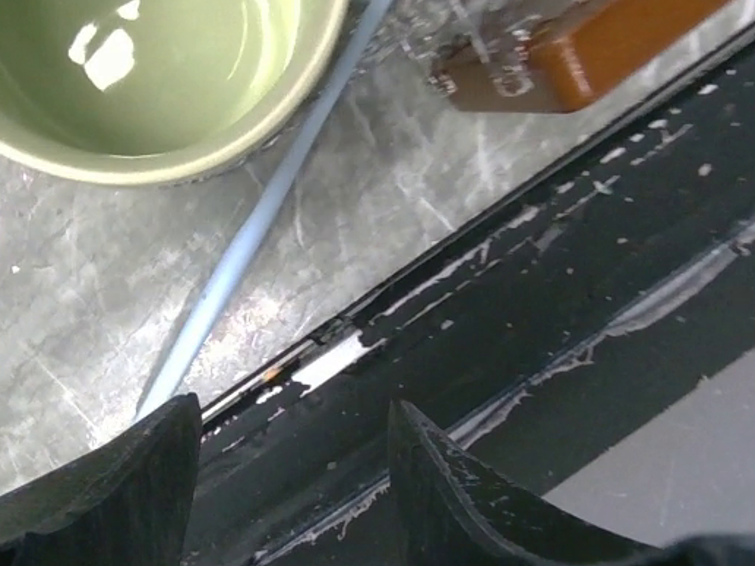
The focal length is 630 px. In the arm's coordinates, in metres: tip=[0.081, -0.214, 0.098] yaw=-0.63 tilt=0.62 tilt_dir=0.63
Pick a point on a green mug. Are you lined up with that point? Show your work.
Green mug: pixel (125, 84)
Spot straight below the gripper: (250, 313)
Offset right in the image ≈ -0.039 m
Offset up in the image ≈ 0.078 m
Image right, in the arm's axes = (cos(yaw), sin(yaw)) = (cos(-0.63), sin(-0.63)) = (0.808, -0.589)
Image up, in the arm's axes = (-sin(yaw), cos(yaw)) = (0.589, 0.808)
Move = offset right × image right + offset up × image up = -0.039 × (0.808, -0.589) + 0.078 × (0.589, 0.808) = (0.014, 0.086) m
Goal = tip + move = (0.081, -0.214) + (0.014, 0.086) = (0.095, -0.128) m
Length of the move = √(0.014² + 0.086²) = 0.087 m
Lined up (within 0.02 m)? 0.087 ≥ 0.02, so no
